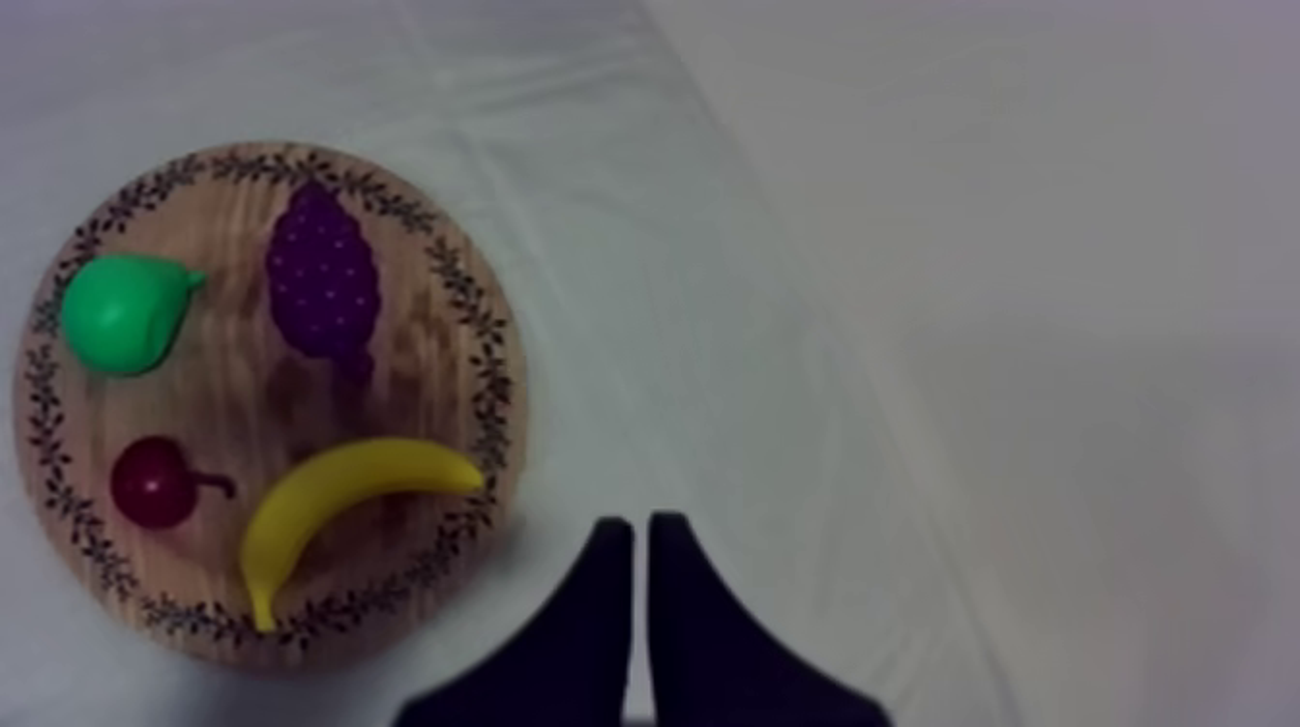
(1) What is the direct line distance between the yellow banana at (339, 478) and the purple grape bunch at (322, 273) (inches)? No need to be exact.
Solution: roughly 4 in
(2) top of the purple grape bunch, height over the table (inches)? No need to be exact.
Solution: Its top is 2 in up.
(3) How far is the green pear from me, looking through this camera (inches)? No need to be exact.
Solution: Its depth is about 12 in.
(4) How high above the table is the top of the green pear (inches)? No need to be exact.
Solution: Its top is 2 in up.
